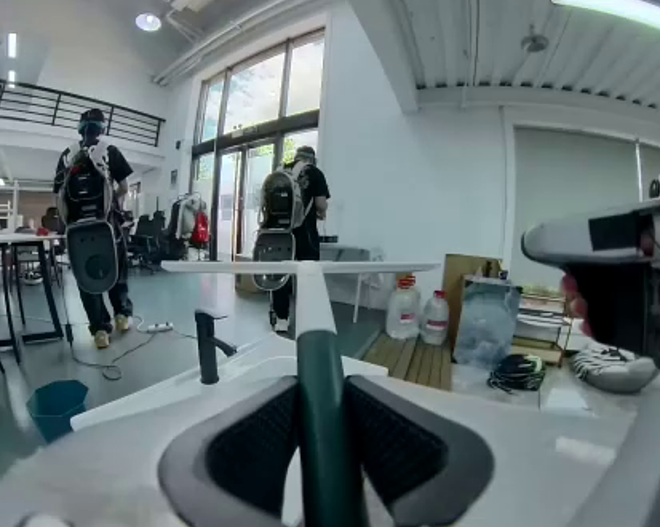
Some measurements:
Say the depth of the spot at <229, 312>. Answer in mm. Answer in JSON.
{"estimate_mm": 2199}
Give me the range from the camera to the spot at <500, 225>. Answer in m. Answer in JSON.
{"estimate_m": 2.211}
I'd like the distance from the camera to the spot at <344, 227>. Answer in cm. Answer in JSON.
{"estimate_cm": 293.5}
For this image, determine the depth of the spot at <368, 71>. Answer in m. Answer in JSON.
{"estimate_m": 2.550}
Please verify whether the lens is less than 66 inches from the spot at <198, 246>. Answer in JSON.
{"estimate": false}
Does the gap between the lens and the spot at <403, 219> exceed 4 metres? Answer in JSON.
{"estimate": false}
